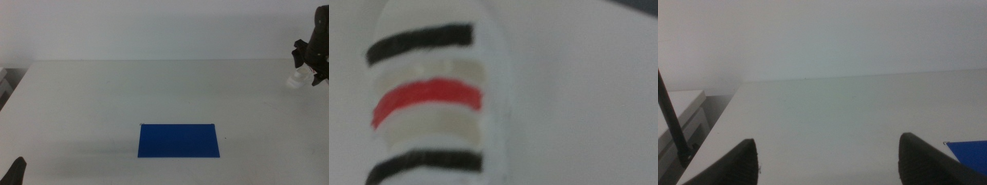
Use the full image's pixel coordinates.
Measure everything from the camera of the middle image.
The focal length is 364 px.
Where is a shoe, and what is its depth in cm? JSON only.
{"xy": [443, 135], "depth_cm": 13.1}
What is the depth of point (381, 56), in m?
0.151
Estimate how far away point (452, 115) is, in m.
0.133
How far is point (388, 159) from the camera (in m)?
0.139
